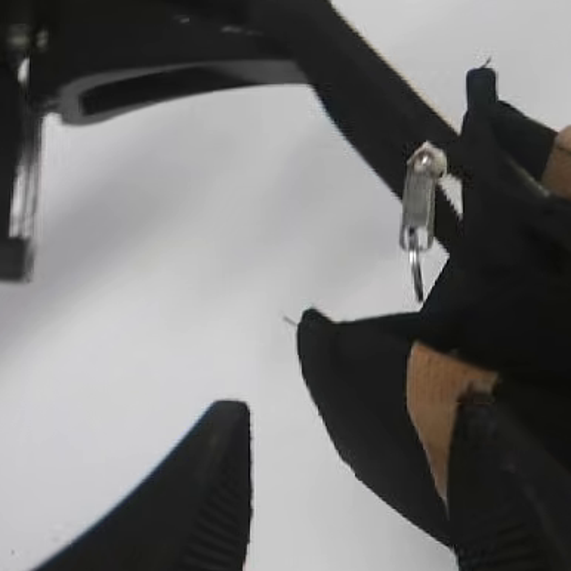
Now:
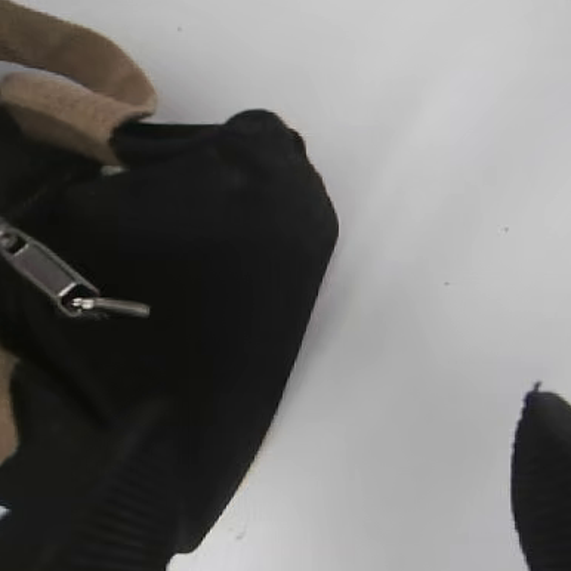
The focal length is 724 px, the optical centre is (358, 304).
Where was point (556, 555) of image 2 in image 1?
on the gripper
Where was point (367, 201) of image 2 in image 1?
out of view
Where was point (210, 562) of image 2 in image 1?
out of view
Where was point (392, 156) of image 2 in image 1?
out of view
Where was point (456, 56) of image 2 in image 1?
out of view
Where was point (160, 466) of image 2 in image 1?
on the gripper
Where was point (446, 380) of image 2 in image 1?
out of view
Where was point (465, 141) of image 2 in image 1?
out of view
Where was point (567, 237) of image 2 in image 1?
out of view
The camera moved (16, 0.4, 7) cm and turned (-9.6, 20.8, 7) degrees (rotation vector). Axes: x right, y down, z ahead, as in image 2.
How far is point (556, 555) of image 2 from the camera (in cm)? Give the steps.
Match in image 1: it moves with the camera, so can't triangulate
Estimated depth ≈ 10.3 cm
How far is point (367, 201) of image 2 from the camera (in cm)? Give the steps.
Match in image 1: out of view, so can't triangulate
Estimated depth ≈ 33.1 cm
